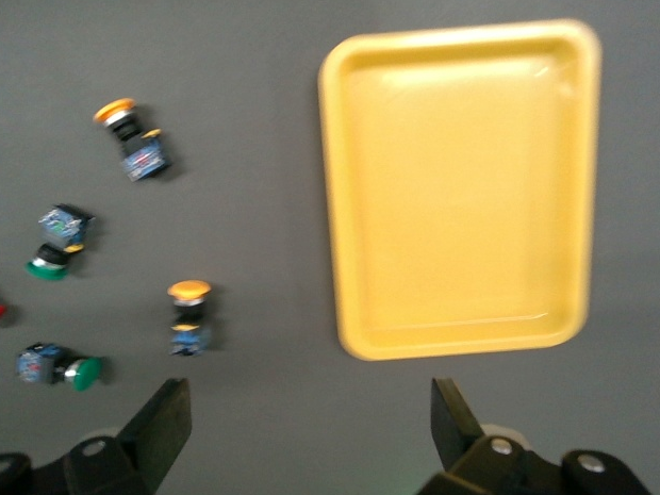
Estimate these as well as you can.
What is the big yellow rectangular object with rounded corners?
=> A shallow plastic tray.
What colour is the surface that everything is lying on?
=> The surface is grey.
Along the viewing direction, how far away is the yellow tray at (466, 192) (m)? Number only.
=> 0.445
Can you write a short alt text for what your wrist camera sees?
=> A robot gripper hovers over a grey surface with a yellow tray on the right and small button-topped electronic parts scattered on the left.
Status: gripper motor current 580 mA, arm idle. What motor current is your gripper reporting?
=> 580 mA
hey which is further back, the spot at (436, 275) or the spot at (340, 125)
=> spot at (436, 275)
